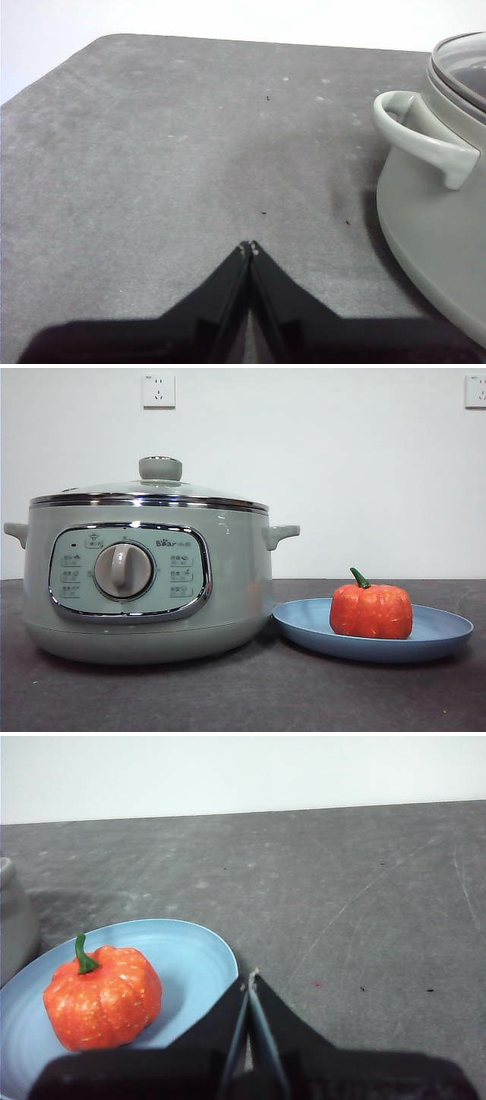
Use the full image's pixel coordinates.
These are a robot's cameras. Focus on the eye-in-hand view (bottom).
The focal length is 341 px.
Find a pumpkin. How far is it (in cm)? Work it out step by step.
Position in the image: (102, 997)
Opposite edges: (92, 971), (124, 1044)
Size in the image = sqrt((124 - 92)**2 + (1044 - 971)**2) = 80 px
True size ~ 5.7 cm
Distance = focal length * true size / size in the image = 341 * 5.7 / 80 = 24.3 cm
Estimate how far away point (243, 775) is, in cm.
70.8
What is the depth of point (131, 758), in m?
0.718
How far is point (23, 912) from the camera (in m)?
0.318
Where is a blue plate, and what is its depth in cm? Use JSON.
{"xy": [197, 956], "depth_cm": 33.1}
